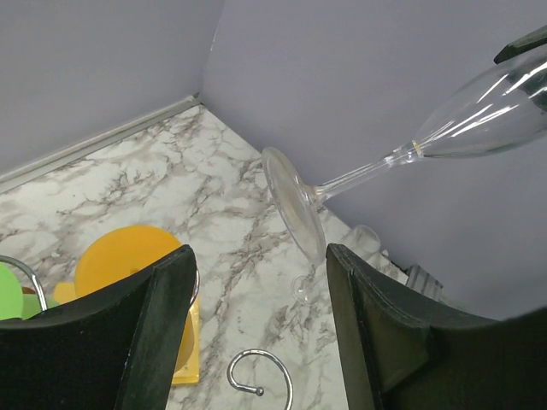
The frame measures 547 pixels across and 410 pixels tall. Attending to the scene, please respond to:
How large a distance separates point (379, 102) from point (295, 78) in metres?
0.202

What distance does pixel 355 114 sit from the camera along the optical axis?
2.444 ft

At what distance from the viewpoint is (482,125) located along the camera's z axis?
0.212 meters

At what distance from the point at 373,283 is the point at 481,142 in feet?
0.561

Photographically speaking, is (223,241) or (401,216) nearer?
(223,241)

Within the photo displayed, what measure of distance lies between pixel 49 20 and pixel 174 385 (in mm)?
561

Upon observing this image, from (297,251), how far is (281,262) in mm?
53

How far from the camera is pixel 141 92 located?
739 mm

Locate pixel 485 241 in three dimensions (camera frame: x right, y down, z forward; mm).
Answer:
(462, 70, 736)

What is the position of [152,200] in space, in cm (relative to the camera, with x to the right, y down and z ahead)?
(-24.7, -1.8, 66.6)

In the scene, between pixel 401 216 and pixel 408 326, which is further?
pixel 401 216

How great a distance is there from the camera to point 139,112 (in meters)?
0.782

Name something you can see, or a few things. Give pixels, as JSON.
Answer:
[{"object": "wine glass", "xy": [295, 206]}]

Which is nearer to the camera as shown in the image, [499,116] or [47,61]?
[499,116]

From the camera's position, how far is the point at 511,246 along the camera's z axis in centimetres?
71.2

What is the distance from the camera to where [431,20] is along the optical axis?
1.907 ft

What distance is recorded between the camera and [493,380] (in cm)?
4.3

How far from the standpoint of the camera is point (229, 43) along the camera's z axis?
80.9cm
